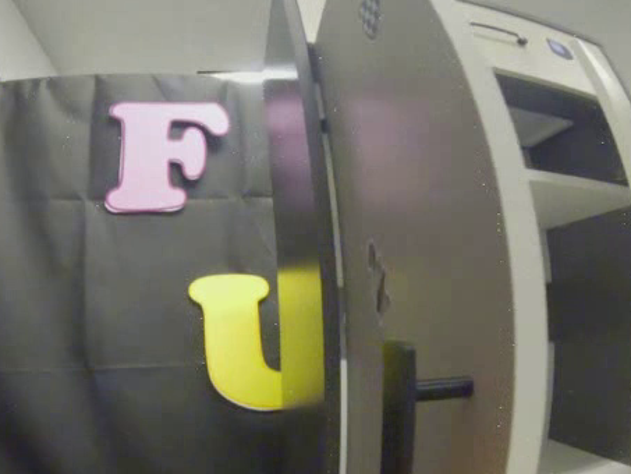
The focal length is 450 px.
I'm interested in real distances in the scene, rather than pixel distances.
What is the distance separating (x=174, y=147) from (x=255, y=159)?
0.20 meters

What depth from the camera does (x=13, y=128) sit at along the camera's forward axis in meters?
0.94

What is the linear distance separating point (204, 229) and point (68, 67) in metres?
2.25

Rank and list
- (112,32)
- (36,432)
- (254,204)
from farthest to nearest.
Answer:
1. (112,32)
2. (254,204)
3. (36,432)

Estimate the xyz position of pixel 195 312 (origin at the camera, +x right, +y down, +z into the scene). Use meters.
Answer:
(-0.260, 0.187, 0.933)

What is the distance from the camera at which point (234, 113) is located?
111.8cm

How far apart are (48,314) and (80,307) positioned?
7.5cm

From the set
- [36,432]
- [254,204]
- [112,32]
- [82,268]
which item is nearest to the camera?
[36,432]

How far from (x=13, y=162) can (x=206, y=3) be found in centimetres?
170.9

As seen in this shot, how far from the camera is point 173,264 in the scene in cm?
96.0

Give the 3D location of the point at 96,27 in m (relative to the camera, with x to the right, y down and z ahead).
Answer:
(-1.111, -1.441, 2.079)

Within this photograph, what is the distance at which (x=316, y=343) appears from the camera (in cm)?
43.5

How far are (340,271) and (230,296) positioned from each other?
0.56m

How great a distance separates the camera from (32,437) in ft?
2.29

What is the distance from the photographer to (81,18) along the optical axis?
1968 mm

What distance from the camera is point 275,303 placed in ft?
3.18

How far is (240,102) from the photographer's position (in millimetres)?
1133

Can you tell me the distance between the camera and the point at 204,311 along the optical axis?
0.92 m

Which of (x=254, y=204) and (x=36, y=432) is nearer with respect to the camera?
(x=36, y=432)

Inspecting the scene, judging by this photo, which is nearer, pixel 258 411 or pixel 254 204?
pixel 258 411

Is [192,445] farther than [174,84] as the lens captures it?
No

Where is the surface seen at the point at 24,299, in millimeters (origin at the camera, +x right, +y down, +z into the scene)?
(-625, 132, 805)

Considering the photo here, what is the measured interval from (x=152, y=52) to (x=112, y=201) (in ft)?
6.48
